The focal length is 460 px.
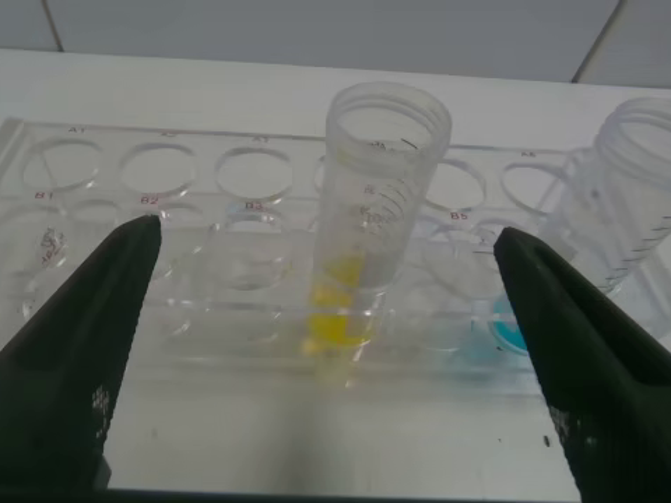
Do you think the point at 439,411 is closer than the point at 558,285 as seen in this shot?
No

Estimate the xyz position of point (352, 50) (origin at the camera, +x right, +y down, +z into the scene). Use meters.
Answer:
(0.012, -0.150, 0.344)

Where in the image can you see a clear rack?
(55, 239)

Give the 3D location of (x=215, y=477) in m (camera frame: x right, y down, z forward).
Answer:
(-0.047, 0.088, 0.171)

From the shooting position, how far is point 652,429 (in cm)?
7.2

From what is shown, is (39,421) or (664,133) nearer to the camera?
(39,421)

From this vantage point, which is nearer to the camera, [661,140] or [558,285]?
[558,285]

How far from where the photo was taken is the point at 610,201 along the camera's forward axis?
0.433 feet

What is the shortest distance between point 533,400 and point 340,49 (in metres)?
0.269

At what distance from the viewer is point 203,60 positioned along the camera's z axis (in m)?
0.338

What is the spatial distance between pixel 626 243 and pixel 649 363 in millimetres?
64

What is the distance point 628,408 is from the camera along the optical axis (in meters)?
0.076

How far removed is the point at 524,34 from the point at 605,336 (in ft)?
1.053

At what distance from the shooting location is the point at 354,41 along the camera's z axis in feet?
1.108

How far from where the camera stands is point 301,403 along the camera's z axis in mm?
193

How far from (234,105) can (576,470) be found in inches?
11.67

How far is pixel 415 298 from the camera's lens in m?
0.192

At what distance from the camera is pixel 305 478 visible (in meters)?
0.175
